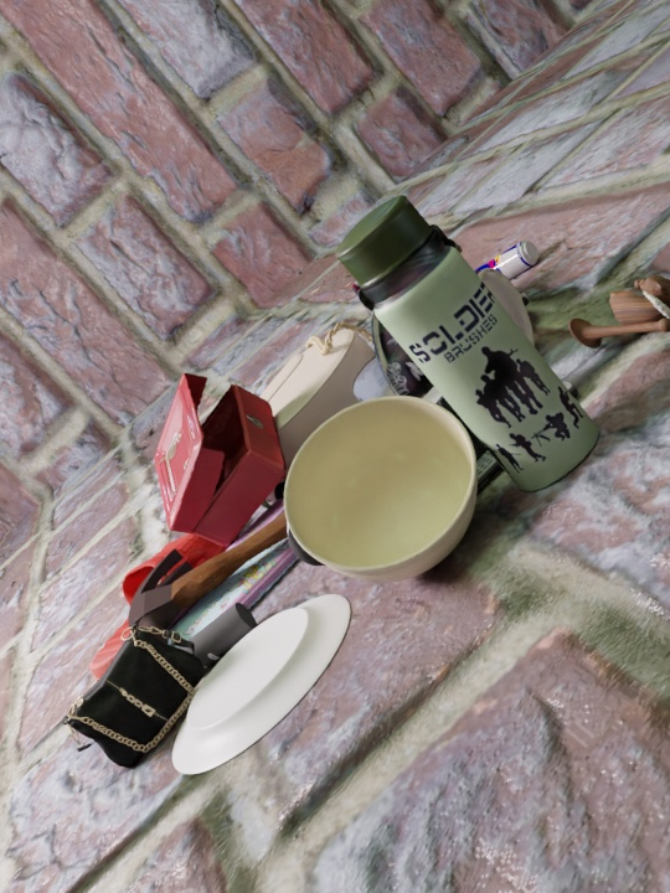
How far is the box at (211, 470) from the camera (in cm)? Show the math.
Edge pixels: (206, 378), (207, 539)
Real size ≈ 17.6 cm
Apparent size = sqrt((207 - 206)^2 + (539 - 378)^2) = 161 px
Focal length ≈ 1140 px
Depth = focal length * real size / apparent size = 1140 * 17.6 / 161 = 124.6 cm
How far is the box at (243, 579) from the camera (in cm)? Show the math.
Edge pixels: (183, 638), (291, 547)
Real size ≈ 14.3 cm
Apparent size = sqrt((291 - 183)^2 + (638 - 547)^2) = 141 px
Depth = focal length * real size / apparent size = 1140 * 14.3 / 141 = 115.6 cm
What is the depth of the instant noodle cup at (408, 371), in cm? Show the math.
Edge pixels: (379, 364), (525, 300)
Real size ≈ 15.3 cm
Apparent size = sqrt((525 - 379)^2 + (364 - 300)^2) = 159 px
Depth = focal length * real size / apparent size = 1140 * 15.3 / 159 = 109.7 cm
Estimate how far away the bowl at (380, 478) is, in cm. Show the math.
Edge pixels: (283, 489), (477, 489)
Real size ≈ 14.9 cm
Apparent size = 477 - 283 = 194 px
Depth = focal length * real size / apparent size = 1140 * 14.9 / 194 = 87.6 cm
